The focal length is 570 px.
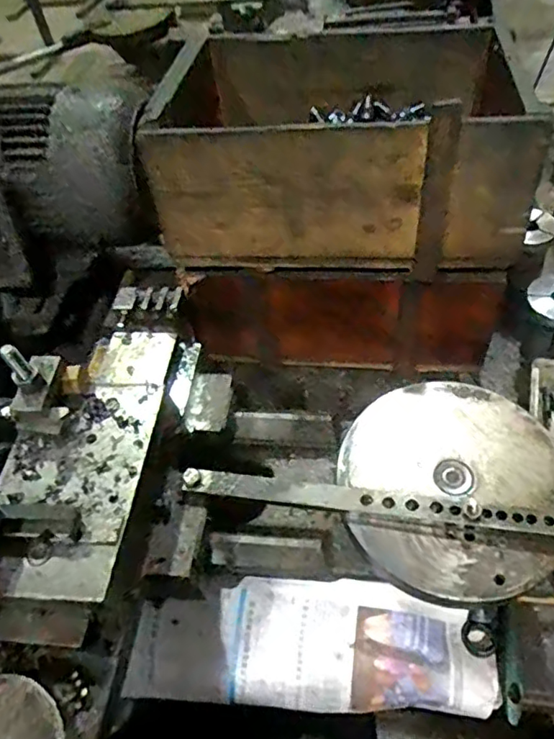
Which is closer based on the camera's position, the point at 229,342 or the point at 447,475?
the point at 447,475

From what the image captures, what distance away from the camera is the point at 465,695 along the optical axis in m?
0.480

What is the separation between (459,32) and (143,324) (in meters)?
0.469

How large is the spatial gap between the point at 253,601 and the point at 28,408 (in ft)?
0.863

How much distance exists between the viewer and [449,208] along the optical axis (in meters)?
0.505

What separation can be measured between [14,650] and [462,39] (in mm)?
713

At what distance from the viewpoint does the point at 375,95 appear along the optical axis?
66.9 cm

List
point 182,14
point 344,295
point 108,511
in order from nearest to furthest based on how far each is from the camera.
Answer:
point 108,511 < point 344,295 < point 182,14

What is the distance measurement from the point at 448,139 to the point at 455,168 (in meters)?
0.028

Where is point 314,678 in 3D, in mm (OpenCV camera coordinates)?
(34, 271, 504)

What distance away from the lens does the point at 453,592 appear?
0.414 meters

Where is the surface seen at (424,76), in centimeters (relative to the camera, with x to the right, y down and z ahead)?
(17.3, -34.3, 65.0)

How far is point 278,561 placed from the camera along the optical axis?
1.525ft

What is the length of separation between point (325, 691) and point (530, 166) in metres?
0.489

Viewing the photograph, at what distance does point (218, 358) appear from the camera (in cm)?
73.0

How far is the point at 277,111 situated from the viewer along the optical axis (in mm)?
682

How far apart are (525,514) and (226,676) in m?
0.301

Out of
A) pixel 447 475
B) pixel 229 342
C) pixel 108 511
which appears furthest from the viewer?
pixel 229 342

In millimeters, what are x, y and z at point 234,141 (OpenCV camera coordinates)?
(-37, -199, 492)

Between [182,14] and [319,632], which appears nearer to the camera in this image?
[319,632]

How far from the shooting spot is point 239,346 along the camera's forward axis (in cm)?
72.1

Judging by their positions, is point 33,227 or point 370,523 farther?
point 33,227

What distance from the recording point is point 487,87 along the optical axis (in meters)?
0.628
